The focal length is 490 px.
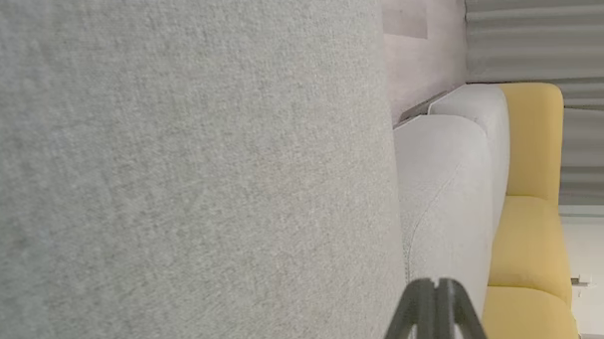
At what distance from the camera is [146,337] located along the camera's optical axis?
151 millimetres

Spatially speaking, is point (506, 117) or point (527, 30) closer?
point (506, 117)

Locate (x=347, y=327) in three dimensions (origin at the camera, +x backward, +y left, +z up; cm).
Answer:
(-27.1, -2.4, -8.9)

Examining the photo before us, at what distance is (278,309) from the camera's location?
0.208 meters

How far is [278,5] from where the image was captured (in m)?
0.225

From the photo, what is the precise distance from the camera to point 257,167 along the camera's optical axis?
0.665 feet

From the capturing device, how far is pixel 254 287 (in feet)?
0.642

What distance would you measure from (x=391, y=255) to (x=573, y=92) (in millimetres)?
3391

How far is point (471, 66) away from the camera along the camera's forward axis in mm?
3425

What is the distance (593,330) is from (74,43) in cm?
212.9

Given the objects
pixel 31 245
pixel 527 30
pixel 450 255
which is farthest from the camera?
pixel 527 30

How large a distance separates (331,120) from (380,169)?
0.084 m

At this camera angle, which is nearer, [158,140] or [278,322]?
[158,140]

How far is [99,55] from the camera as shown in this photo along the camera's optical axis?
14.6 centimetres

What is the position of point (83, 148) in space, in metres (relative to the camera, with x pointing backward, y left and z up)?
(-0.140, 0.053, 0.004)

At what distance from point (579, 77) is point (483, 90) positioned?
1367 mm

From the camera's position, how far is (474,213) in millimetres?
1011

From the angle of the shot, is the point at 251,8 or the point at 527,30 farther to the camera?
the point at 527,30

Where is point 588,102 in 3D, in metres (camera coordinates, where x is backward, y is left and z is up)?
(-3.147, -1.953, 0.501)

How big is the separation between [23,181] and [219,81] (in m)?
0.077

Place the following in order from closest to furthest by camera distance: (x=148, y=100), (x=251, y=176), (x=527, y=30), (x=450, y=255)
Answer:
1. (x=148, y=100)
2. (x=251, y=176)
3. (x=450, y=255)
4. (x=527, y=30)

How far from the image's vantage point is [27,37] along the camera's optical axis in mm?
131

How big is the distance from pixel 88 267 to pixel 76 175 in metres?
0.023
